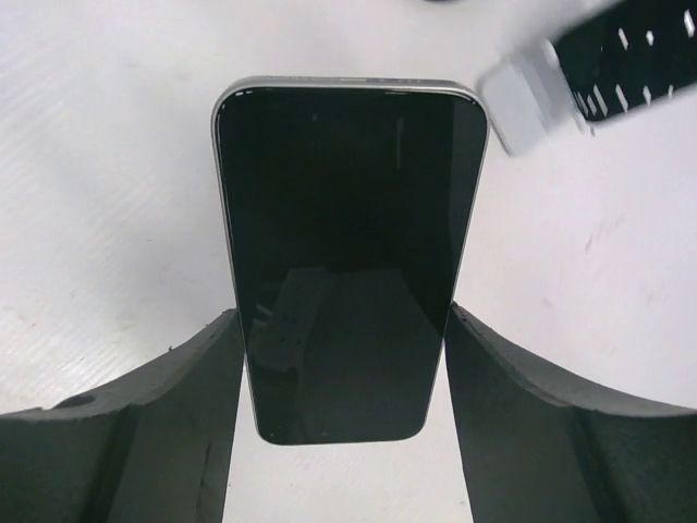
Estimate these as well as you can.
> depth of the dark-screened smartphone located at (349, 208)
~117 mm
> For this image, determine the depth of the white stand located at (533, 100).
~331 mm
> If I'm looking through this camera, how far away is the point at (369, 60)?
~281 mm
> Distance between the white stand located at (533, 100) and the dark-screened smartphone located at (349, 208) please
~283 mm
